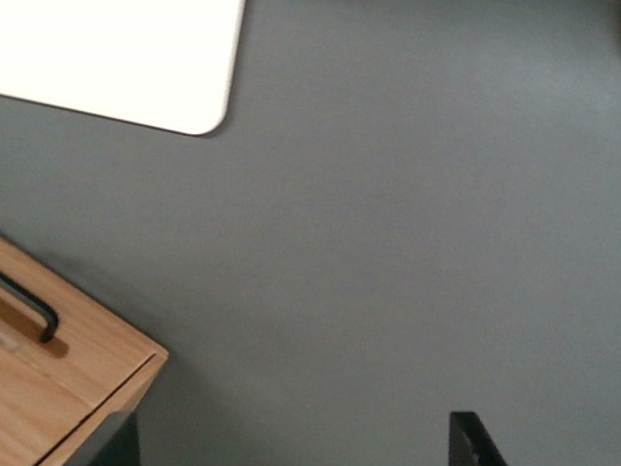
Operator: please estimate depth for the point at (x=132, y=442)
A rough figure will do.
Robot: 141 mm
Operator: I want to know how far the point at (x=427, y=111) is from the camera. A rough figure will do.
Robot: 584 mm
Operator: Work out how far the point at (x=98, y=243) is from the camera's viewpoint. A rough figure will do.
Robot: 645 mm
Operator: In this picture, how far from the camera is the point at (x=583, y=365)? A rough figure will do.
Robot: 621 mm
Operator: Under 680 mm from the camera, the point at (x=11, y=410)?
Robot: Yes
Operator: Is it more than 900 mm from the camera to the point at (x=8, y=335)?
Robot: No
